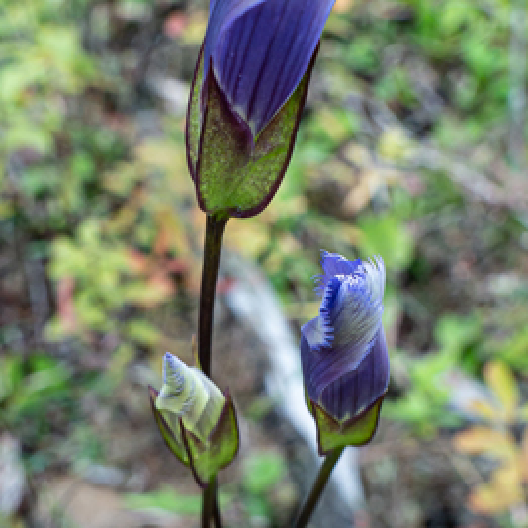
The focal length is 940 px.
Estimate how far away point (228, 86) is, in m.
0.113
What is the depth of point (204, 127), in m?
0.115
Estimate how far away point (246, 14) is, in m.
0.110
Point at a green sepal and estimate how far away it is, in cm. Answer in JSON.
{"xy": [236, 147], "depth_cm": 11.3}
